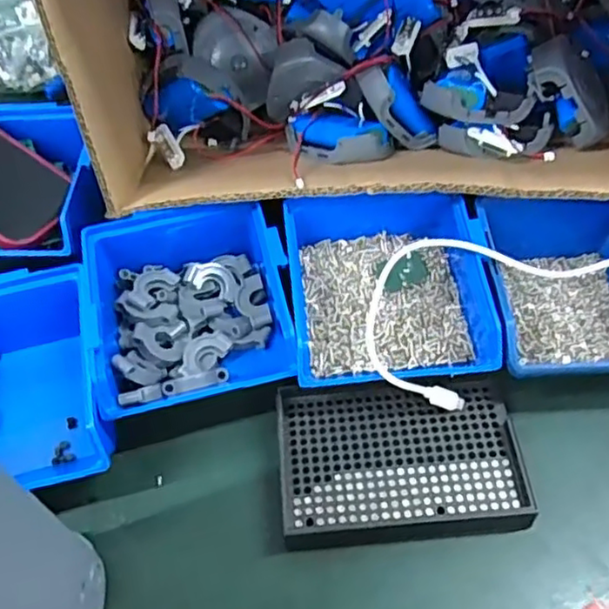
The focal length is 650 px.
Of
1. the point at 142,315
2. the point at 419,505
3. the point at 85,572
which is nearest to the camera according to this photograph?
the point at 85,572

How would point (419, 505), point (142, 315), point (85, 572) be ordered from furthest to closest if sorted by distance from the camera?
point (142, 315), point (419, 505), point (85, 572)

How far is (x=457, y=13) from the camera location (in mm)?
495

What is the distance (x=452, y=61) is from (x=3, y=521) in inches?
15.51

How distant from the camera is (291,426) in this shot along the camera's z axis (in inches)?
15.16

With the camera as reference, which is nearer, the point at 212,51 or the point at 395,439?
the point at 395,439

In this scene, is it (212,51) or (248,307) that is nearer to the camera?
(248,307)

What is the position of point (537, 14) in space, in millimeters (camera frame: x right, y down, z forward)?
(168, -209, 469)

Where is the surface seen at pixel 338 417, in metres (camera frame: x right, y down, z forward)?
(0.021, 0.067, 0.389)

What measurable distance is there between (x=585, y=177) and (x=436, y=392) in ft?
0.61

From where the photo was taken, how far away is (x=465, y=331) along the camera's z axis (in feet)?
1.32

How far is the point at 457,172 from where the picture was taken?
42.5cm

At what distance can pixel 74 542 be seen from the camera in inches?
12.31

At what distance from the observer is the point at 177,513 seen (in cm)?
37.3

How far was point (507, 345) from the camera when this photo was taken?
0.36 meters

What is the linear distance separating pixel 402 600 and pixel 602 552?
111mm

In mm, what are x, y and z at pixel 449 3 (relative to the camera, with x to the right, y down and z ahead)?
(110, -229, 494)

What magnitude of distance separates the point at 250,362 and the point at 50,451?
0.440 ft

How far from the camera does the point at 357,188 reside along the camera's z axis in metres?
0.41

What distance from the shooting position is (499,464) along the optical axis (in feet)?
1.20

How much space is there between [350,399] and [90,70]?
25.2cm

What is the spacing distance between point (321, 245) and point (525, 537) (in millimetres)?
220
